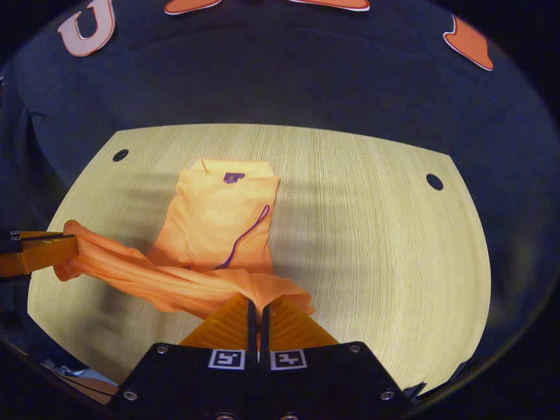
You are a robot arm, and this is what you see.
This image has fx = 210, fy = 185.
From the lens, the spot at column 210, row 345 is about 0.076 m away.
The camera sees the spot at column 317, row 123 at a depth of 0.472 m.
The distance between the lens and the spot at column 85, row 201 is 0.361 m.
Checking the spot at column 256, row 174 against the spot at column 358, row 145, the farther from the camera turns out to be the spot at column 358, row 145.
